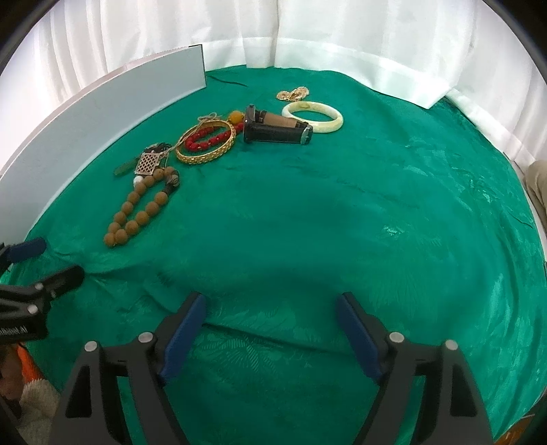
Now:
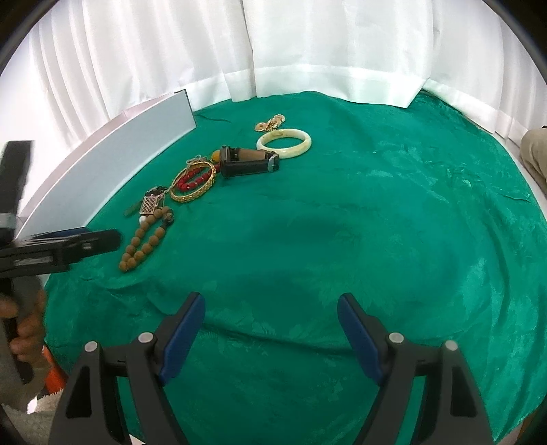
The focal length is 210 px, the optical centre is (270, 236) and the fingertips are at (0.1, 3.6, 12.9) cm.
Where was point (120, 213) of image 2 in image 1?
[109, 171]
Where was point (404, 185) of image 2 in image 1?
[436, 187]
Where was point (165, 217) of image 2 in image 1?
[169, 180]
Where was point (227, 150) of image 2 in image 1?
[254, 111]
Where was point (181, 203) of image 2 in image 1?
[189, 165]
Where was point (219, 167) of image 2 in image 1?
[241, 129]
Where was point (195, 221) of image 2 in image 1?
[207, 189]
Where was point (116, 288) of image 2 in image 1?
[101, 269]
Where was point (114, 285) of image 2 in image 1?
[97, 264]
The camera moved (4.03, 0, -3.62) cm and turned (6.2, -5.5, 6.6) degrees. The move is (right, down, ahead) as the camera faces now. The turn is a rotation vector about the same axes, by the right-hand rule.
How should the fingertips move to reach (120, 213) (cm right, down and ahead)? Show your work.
Match in image 1: (109, 171)
Lens distortion: too large to triangulate
Depth by eye: about 25.0 cm
Right of the camera: about -22.1 cm
Down from the camera: about -3.4 cm
From the fingertips = (right, down, depth) - fingertips = (-22.1, -3.4, 25.0) - (0.1, 3.6, 12.9) = (-22.2, -7.0, 12.1) cm
Between the fingers? no
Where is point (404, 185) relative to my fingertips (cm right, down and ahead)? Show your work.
Match in image 1: (436, 187)
Lens distortion: too large to triangulate
Depth by eye: about 19.2 cm
Right of the camera: about 14.8 cm
Down from the camera: about -5.6 cm
From the fingertips = (right, down, depth) - fingertips = (14.8, -5.6, 19.2) - (0.1, 3.6, 12.9) = (14.7, -9.2, 6.3) cm
Between the fingers? no
